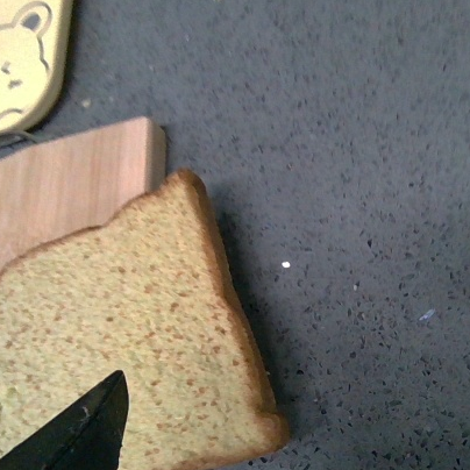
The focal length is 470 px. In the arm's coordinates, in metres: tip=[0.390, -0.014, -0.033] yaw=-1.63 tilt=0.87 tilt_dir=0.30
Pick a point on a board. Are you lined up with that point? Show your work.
Board: at (16, 205)
Where the gripper would land, going straight down: (374, 396)
Gap right in the picture ≈ -0.177 m
Gap up in the picture ≈ 0.095 m
Picture right, in the arm's axes = (cos(yaw), sin(yaw)) = (cos(-1.63), sin(-1.63)) = (-0.059, -0.998)
Picture up, in the arm's axes = (-sin(yaw), cos(yaw)) = (0.998, -0.059)
Move = gap right × picture right + gap up × picture up = -0.177 × (-0.059, -0.998) + 0.095 × (0.998, -0.059) = (0.105, 0.171) m
Goal = tip + move = (0.390, -0.014) + (0.105, 0.171) = (0.495, 0.157) m
Length of the move = √(0.105² + 0.171²) = 0.201 m
Lined up (within 0.02 m)? 0.201 ≥ 0.02, so no
